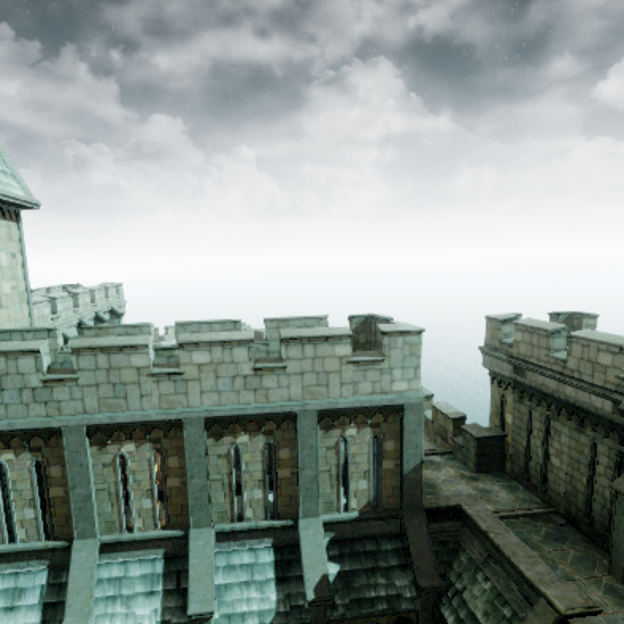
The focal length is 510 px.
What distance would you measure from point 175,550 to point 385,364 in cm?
824

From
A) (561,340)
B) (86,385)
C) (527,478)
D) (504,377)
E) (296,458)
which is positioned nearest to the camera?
(86,385)

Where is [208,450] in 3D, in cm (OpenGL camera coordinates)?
(-299, -406, -1427)

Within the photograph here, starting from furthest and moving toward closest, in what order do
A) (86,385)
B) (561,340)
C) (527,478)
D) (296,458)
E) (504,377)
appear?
(504,377)
(527,478)
(561,340)
(296,458)
(86,385)

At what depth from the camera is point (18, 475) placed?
532 inches

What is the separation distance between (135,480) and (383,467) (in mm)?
7301

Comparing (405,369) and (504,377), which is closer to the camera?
(405,369)

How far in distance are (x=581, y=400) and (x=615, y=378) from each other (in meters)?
1.52

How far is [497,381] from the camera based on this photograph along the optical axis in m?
19.7

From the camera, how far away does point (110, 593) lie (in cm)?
1347

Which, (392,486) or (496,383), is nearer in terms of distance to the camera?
(392,486)

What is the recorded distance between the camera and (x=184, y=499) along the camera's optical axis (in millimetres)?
14295

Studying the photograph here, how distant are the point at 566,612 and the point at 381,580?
17.9ft

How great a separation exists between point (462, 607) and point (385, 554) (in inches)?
100

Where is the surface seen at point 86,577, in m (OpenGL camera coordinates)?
(-6.16, -7.30, -13.13)

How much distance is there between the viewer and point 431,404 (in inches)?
921

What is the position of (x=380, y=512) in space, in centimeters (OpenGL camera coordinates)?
(209, -622, -1513)

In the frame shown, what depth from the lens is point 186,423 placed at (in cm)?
1385

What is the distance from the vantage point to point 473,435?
19.2 metres

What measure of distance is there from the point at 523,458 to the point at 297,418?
916cm

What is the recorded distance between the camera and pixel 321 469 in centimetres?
1486

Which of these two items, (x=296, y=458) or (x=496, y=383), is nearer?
(x=296, y=458)

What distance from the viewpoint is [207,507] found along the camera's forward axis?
1416cm
